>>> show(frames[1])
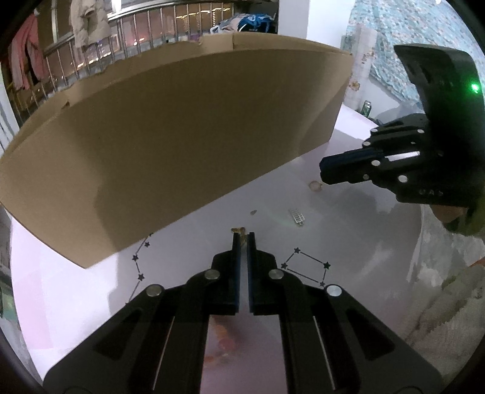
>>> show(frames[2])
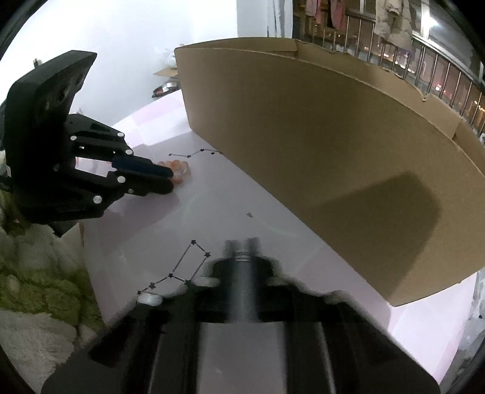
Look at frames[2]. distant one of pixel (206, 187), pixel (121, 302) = pixel (206, 187)
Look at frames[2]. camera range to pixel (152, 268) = 0.123 m
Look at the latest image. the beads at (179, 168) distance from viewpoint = 0.178 m
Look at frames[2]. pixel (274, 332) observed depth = 0.094 m
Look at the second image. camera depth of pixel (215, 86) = 0.127 m
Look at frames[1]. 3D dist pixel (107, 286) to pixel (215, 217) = 0.108 m
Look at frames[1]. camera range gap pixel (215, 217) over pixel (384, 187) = 0.038 m
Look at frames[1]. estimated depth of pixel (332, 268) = 0.117 m
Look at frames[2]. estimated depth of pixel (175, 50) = 0.137 m
